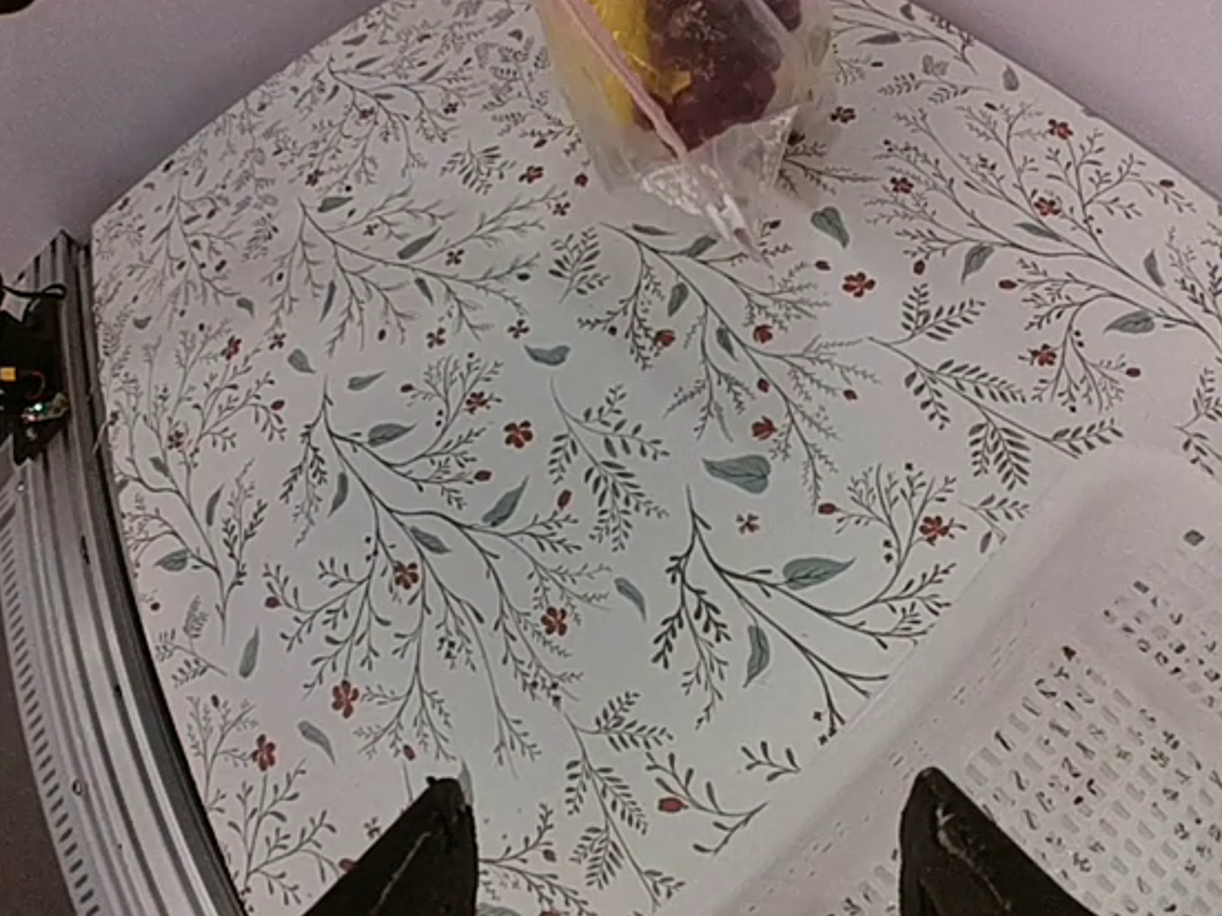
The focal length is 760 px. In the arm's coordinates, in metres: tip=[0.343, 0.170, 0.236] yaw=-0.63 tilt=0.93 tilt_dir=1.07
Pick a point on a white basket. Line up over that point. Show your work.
White basket: pixel (1147, 686)
Where the gripper would land: (777, 791)
Error right in the image ≈ 0.168 m
Error up in the image ≈ 0.025 m
Image right, in the arm's axes = (cos(yaw), sin(yaw)) = (cos(-0.63), sin(-0.63)) = (0.808, -0.589)
Image up, in the arm's axes = (-sin(yaw), cos(yaw)) = (0.589, 0.808)
Move = error right × image right + error up × image up = 0.168 × (0.808, -0.589) + 0.025 × (0.589, 0.808) = (0.150, -0.079) m
New position = tip + move = (0.343, 0.170) + (0.150, -0.079) = (0.493, 0.091) m
Length of the move = √(0.150² + (-0.079)²) = 0.170 m
Already lined up (within 0.02 m)? 0.170 ≥ 0.02, so no
